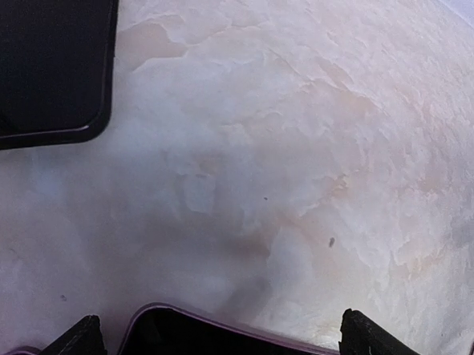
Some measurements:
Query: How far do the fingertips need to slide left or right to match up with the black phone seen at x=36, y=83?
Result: It's 7.7 centimetres left.
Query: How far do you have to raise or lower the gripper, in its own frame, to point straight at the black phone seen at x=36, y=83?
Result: Go 8.6 centimetres up.
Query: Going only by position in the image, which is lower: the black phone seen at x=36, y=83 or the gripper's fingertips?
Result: In the image, the gripper's fingertips appear lower than the black phone seen at x=36, y=83.
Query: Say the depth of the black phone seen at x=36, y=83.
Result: The black phone seen at x=36, y=83 sits about 9.5 centimetres away.
